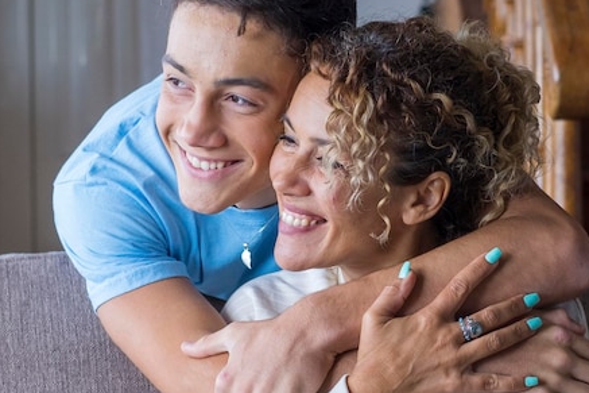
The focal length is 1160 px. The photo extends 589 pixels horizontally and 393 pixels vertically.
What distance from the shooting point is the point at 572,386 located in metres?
1.34

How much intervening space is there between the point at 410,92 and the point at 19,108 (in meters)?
4.16

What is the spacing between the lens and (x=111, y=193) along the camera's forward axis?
5.33ft

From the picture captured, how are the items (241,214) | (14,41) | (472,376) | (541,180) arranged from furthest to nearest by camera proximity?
(14,41) > (541,180) > (241,214) > (472,376)

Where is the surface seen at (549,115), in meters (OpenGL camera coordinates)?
(0.54, 0.17, -2.47)

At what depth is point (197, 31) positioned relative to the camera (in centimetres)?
150

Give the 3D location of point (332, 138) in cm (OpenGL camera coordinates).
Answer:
(4, 7, -135)

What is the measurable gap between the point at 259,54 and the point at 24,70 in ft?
13.0

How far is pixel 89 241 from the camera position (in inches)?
62.7

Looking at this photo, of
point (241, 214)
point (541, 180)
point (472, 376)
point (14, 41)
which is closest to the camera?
point (472, 376)

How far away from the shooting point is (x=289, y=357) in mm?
1338

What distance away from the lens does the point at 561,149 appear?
257 centimetres

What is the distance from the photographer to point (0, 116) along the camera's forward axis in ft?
17.2

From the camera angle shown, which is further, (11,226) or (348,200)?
(11,226)

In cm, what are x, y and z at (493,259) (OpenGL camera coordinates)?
(24, -7, -137)

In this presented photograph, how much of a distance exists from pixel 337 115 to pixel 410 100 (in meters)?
0.09

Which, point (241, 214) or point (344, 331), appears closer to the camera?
point (344, 331)

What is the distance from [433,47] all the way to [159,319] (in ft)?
1.62

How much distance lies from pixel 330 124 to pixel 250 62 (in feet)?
0.65

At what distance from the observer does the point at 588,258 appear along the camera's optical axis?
1419mm

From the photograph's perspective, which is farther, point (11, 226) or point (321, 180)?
point (11, 226)

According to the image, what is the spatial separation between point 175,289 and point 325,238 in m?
0.25

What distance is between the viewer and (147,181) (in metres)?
1.65
